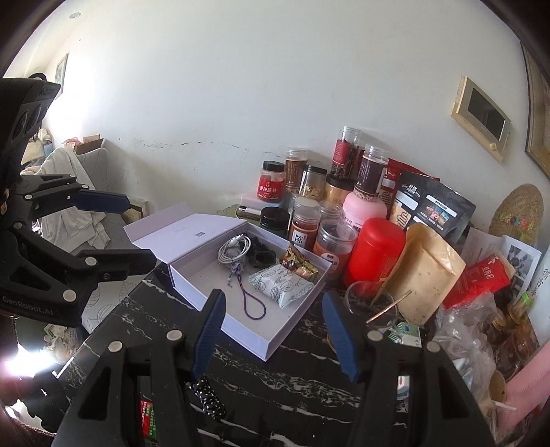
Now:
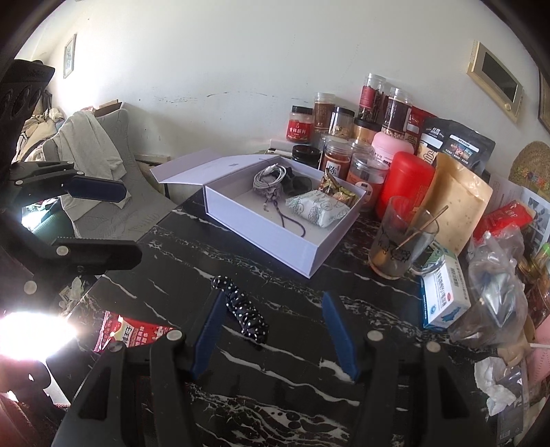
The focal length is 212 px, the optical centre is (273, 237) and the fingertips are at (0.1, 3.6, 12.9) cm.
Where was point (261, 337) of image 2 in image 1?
[218, 417]
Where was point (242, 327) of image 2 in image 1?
[203, 407]
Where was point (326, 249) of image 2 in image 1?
[284, 332]
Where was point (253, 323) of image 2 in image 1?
[211, 407]
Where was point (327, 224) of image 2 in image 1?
[286, 305]
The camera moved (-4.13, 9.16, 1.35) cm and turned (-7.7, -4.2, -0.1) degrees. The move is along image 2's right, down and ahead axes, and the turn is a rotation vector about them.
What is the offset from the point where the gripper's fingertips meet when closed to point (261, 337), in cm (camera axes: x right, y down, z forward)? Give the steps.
Match in image 1: (218, 417)
Lens distortion: too large to triangulate
Depth by eye ≈ 20.8 cm
Right of the camera ≈ -1.3 cm
Down from the camera ≈ 10.7 cm
From the fingertips = (right, down, depth) - fingertips = (-1.3, 10.7, 20.8) - (0.1, 3.6, 12.9) = (-1.4, 7.1, 7.9) cm
Between the fingers? no
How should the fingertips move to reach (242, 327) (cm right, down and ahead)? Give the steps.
Match in image 1: (203, 407)
Lens distortion: too large to triangulate
Depth by eye ≈ 21.8 cm
Right of the camera ≈ -3.4 cm
Down from the camera ≈ 10.0 cm
From the fingertips = (right, down, depth) - fingertips = (-3.4, 10.0, 21.8) - (0.1, 3.6, 12.9) = (-3.5, 6.4, 8.9) cm
Between the fingers? no
